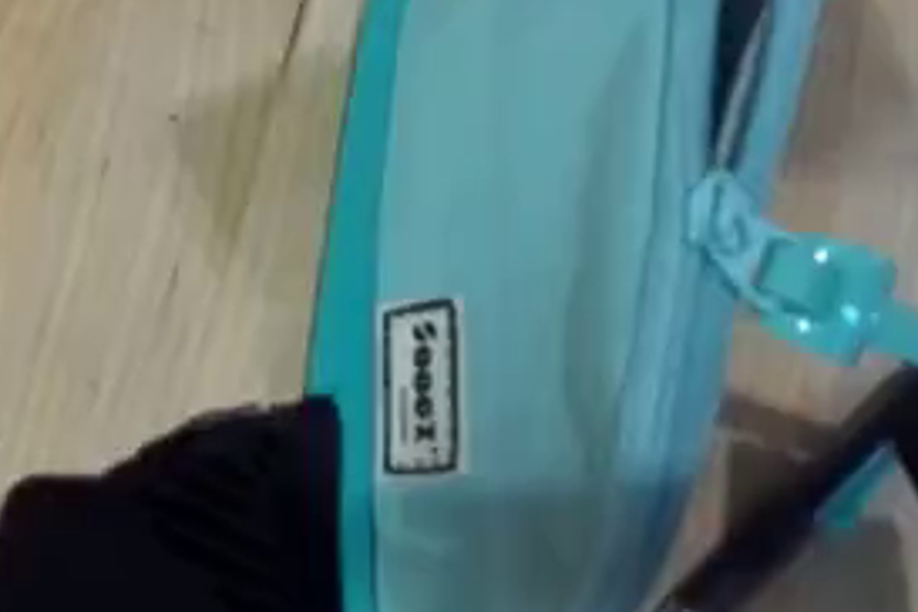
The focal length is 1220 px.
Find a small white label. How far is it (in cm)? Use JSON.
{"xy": [418, 327], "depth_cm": 23.1}
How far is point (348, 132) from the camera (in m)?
0.268
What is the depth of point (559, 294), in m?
0.202
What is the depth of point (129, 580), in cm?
14.7
